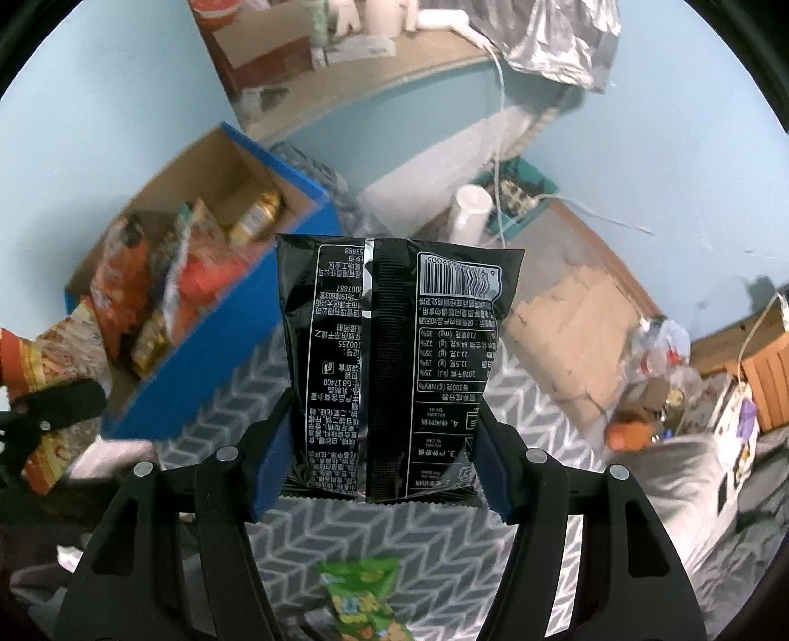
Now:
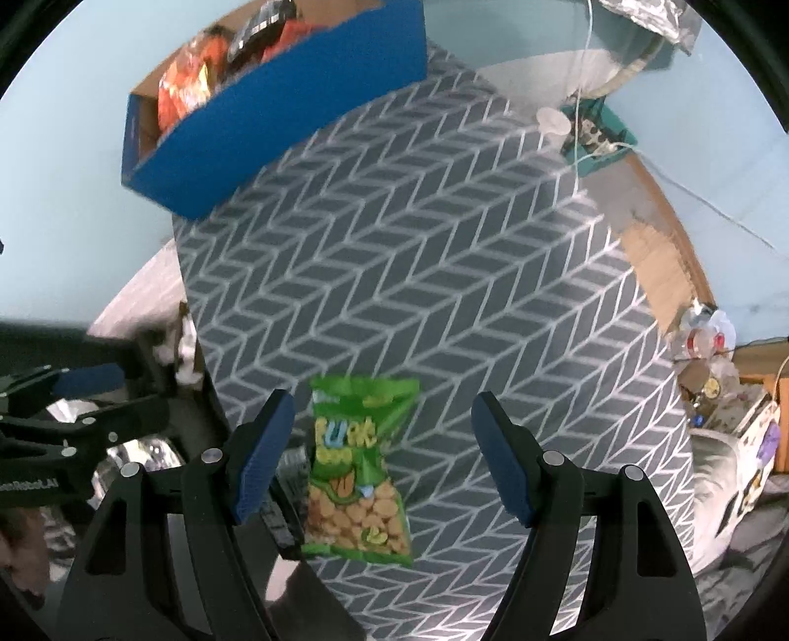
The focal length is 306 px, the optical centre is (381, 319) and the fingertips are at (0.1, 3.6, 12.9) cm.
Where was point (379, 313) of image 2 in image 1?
[355, 515]
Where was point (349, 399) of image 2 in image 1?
[350, 577]
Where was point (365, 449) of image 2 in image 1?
[374, 612]
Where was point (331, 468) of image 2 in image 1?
[355, 625]
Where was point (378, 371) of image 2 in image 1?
[365, 553]
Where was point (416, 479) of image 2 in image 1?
[413, 607]
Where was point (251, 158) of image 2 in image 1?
[198, 397]
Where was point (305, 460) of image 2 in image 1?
[331, 615]
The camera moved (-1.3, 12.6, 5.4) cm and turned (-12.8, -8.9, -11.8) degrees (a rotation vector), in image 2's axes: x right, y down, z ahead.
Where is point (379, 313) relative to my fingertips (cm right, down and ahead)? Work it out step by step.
Match in image 1: (355, 515)
Lens distortion: too large to triangulate
Depth by eye ≈ 22.9 cm
Right of the camera = (x − centre x) × depth ÷ focal length = (379 − 381) × 22.9 ÷ 306 = -0.1 cm
Down from the camera = (y − centre y) × depth ÷ focal length = (313 − 319) × 22.9 ÷ 306 = -0.4 cm
From the fingertips = (right, down, depth) − fingertips = (-0.1, -0.4, 22.9) − (0.1, 3.6, 12.9) = (-0.2, -4.0, 10.0) cm
If I closed now, would that point be between the fingertips? no
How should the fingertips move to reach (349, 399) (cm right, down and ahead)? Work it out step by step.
Match in image 1: (350, 577)
Lens distortion: too large to triangulate
Depth by eye ≈ 20.6 cm
Right of the camera ≈ -2.3 cm
Down from the camera ≈ 5.6 cm
From the fingertips = (right, down, depth) − fingertips = (-2.3, 5.6, 20.6) − (0.1, 3.6, 12.9) = (-2.4, 2.0, 7.7) cm
If I closed now, would that point be between the fingertips? no
